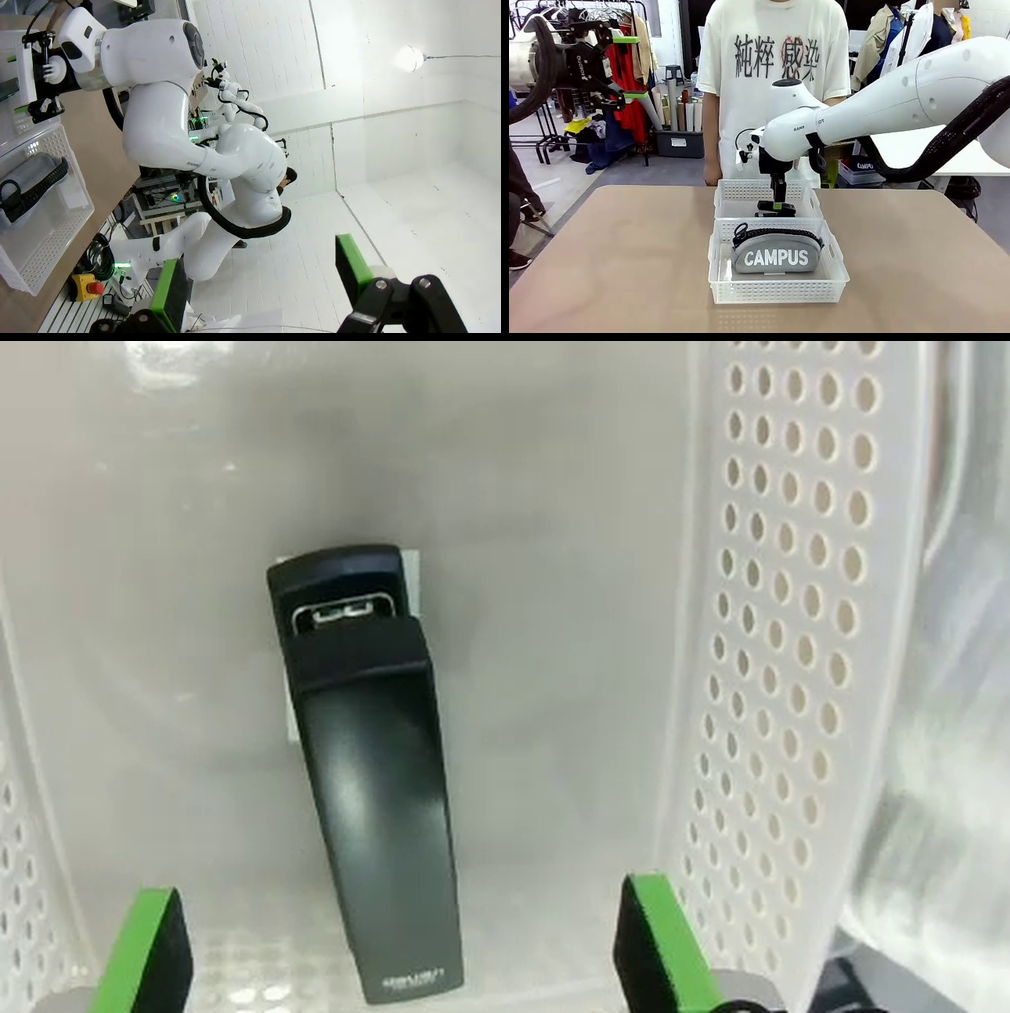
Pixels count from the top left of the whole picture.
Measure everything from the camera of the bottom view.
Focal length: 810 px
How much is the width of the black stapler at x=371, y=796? Around 1.1 inches across.
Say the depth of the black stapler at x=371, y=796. 6.7 inches, roughly.
